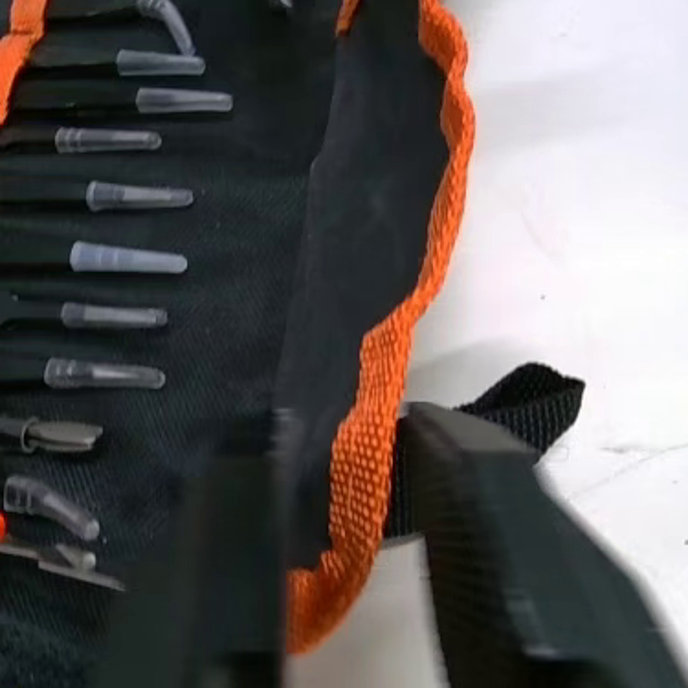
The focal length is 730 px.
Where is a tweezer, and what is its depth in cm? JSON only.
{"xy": [85, 98], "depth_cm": 17.1}
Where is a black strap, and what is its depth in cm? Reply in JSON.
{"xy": [536, 400], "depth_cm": 12.3}
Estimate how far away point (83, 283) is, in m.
0.152
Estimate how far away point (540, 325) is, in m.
0.133
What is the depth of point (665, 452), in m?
0.120
